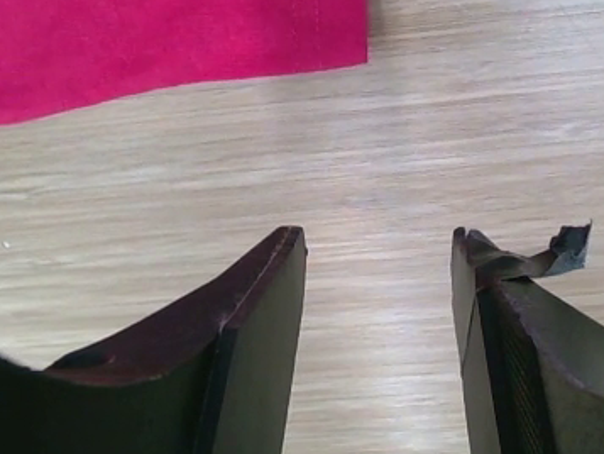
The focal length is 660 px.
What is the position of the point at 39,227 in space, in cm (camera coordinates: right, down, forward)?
(-8.9, 0.0, 24.0)

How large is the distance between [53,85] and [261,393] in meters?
0.142

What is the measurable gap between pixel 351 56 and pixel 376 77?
0.48 inches

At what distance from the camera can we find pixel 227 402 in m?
0.080

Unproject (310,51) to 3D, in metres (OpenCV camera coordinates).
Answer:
(0.002, -0.050, 0.188)

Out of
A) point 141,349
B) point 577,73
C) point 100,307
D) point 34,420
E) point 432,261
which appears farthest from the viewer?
point 100,307

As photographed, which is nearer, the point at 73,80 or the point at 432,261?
the point at 73,80

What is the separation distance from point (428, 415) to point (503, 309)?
0.189m

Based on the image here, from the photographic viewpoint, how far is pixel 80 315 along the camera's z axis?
261 millimetres

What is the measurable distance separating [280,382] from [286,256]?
22 mm

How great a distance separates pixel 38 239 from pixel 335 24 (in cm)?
13.1

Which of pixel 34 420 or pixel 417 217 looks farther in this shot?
pixel 417 217

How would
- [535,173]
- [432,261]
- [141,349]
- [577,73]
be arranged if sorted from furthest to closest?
[432,261] > [535,173] > [577,73] > [141,349]

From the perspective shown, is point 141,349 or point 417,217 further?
point 417,217

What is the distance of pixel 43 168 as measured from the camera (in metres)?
0.227

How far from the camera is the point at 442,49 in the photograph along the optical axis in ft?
0.611

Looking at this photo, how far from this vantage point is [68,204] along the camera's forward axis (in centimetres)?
23.3

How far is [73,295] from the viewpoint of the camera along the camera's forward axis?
0.841ft

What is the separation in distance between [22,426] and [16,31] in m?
0.182

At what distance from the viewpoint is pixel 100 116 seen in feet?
0.698

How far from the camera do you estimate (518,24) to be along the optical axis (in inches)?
7.04

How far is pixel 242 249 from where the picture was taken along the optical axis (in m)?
0.236

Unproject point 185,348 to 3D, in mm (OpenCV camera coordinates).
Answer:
(-13, 14, 82)
